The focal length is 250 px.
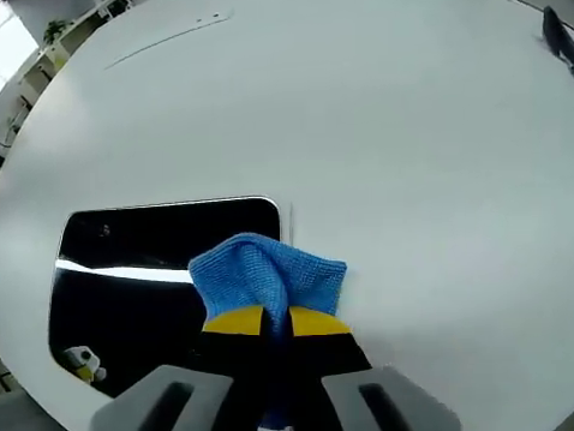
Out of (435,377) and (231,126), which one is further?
(231,126)

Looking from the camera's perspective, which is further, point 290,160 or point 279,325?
point 290,160

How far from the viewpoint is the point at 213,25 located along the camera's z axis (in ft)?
0.99

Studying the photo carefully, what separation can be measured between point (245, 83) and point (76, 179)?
22.4 centimetres

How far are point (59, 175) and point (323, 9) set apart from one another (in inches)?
17.26

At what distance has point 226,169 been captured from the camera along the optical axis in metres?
0.18

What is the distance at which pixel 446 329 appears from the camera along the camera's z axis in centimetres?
11.5

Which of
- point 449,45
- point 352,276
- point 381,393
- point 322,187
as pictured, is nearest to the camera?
point 381,393

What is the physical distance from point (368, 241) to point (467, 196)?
0.08 metres

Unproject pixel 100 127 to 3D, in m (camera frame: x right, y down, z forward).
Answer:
(-0.240, -0.110, 0.246)

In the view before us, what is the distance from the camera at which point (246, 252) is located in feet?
0.35

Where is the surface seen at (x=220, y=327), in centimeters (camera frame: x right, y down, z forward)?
(-2.5, 4.4, 8.9)

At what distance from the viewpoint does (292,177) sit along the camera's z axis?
0.551 feet

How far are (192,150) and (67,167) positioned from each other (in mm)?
208

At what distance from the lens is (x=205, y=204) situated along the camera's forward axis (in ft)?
0.55

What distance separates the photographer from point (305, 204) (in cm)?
15.9

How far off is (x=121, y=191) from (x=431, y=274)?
0.25 m

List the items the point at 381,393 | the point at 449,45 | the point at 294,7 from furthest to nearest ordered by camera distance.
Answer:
the point at 294,7, the point at 449,45, the point at 381,393

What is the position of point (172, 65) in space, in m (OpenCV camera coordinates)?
(-0.150, -0.199, 0.267)

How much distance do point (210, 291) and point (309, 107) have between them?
156 millimetres

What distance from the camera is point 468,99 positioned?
172 millimetres

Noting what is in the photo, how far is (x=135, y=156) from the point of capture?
20.7cm

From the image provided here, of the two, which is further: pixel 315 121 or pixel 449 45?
pixel 449 45
